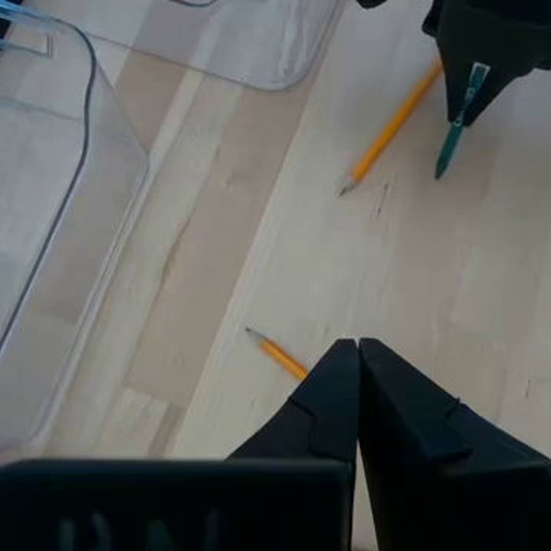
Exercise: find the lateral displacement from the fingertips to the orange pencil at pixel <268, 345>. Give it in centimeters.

3.9 left

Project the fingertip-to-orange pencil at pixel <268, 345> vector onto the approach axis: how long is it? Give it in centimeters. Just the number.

19.2

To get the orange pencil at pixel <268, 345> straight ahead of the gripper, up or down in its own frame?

down

